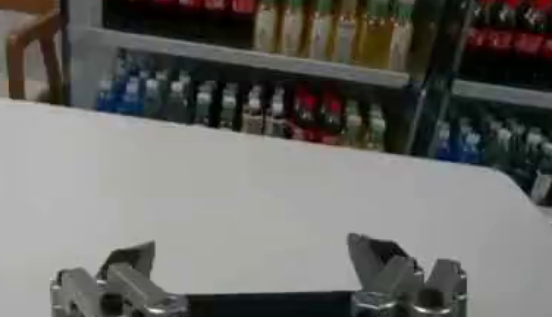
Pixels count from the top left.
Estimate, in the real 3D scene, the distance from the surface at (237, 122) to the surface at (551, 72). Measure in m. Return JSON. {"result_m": 0.87}
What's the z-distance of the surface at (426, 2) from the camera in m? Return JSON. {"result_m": 1.27}
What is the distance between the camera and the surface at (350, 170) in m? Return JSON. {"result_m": 0.59}
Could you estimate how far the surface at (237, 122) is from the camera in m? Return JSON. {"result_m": 1.42}
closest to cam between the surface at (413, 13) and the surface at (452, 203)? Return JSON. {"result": "surface at (452, 203)"}
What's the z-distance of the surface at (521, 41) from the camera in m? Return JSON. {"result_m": 1.30}
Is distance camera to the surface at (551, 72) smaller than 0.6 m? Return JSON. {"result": false}
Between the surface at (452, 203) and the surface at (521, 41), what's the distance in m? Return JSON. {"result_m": 0.94}
